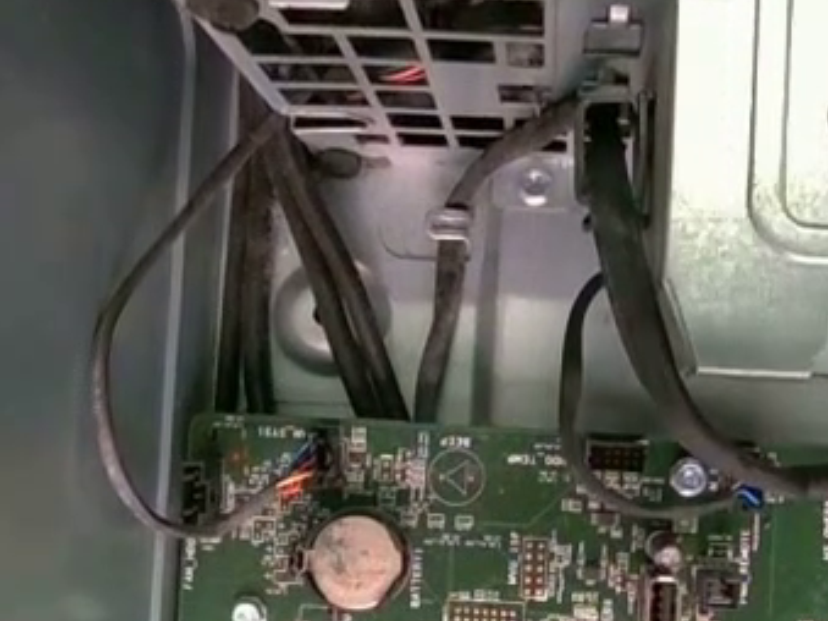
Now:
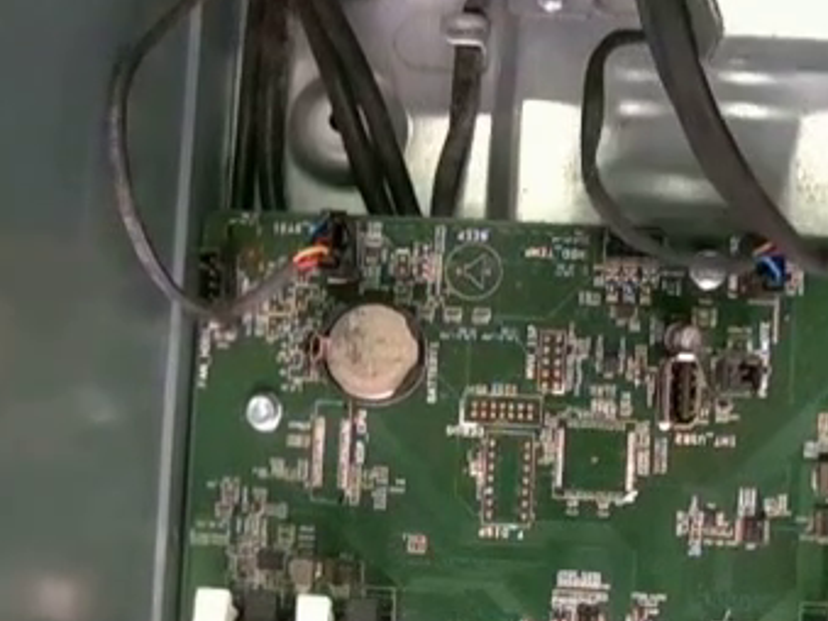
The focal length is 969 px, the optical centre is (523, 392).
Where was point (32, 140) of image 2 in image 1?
[14, 430]
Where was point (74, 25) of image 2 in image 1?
[55, 298]
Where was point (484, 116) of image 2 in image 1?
[468, 306]
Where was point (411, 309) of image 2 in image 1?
[395, 515]
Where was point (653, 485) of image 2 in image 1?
out of view
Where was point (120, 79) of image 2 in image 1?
[103, 330]
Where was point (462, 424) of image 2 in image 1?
out of view
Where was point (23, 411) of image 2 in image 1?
out of view
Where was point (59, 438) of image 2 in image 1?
out of view
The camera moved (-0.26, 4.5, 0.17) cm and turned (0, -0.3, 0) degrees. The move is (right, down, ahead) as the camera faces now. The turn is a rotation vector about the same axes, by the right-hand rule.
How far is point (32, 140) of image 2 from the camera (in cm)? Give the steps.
Match in image 1: (14, 430)
Lens distortion: small
Without the rotation = (14, 430) rotated by (0, 0.3, 0) degrees = (20, 430)
Parallax in y = 430 − 140 = 290 px
Pixels from centre = 430 − 392 = 38 px
Depth = (focal length × move down − pixels from centre × move ahead) / parallax = (969 × 4.5 − 38 × 0.17) / 290 = (4360.5 − 6.46) / 290 = 4354.04 / 290 = 15.0 cm
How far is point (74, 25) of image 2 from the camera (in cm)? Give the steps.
Match in image 1: (55, 298)
Lens distortion: small
Without the rotation = (55, 298) rotated by (0, 0.3, 0) degrees = (61, 298)
Parallax in y = 298 − 25 = 273 px
Pixels from centre = 298 − 392 = -94 px
Depth = (focal length × move down − pixels from centre × move ahead) / parallax = (969 × 4.5 − (-94) × 0.17) / 273 = (4360.5 − (-15.98)) / 273 = 4376.48 / 273 = 16.0 cm
